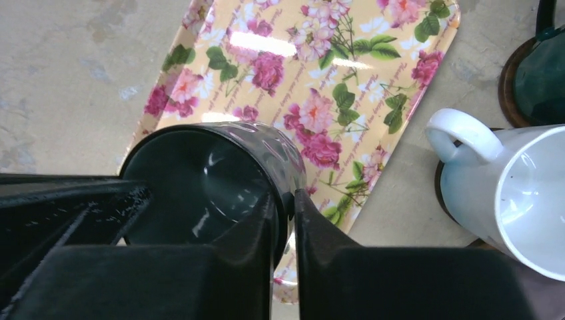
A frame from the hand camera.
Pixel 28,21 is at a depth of 0.289 metres.
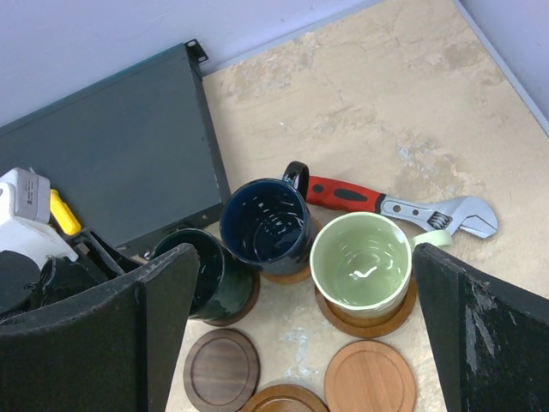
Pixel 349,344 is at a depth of 0.377 metres.
